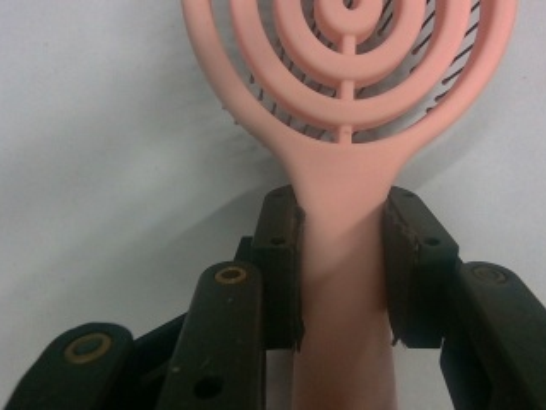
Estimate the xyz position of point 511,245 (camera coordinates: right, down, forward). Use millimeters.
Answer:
(71, 12, 104)

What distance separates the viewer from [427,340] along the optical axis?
71mm

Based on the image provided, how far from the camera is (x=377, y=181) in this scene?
0.076m

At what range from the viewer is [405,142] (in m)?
0.075

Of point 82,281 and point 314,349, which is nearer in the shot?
point 314,349

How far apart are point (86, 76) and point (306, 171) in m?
0.082

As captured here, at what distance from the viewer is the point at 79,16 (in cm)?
11.8

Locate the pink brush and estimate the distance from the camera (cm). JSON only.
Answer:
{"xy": [343, 171], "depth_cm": 7.6}

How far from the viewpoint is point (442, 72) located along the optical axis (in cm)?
7.3

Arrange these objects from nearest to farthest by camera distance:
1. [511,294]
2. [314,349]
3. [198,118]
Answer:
1. [511,294]
2. [314,349]
3. [198,118]

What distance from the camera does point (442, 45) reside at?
7.2 cm

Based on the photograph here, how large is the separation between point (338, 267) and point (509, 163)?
0.069 meters

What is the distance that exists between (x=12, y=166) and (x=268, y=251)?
0.094 meters

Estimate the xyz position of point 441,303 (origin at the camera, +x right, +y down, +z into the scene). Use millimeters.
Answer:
(32, 19, 68)

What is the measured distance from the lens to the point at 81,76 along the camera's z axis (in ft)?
0.384

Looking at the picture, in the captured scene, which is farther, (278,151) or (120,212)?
(120,212)

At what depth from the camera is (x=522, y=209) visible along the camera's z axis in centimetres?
10.4

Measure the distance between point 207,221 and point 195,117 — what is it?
0.032 m
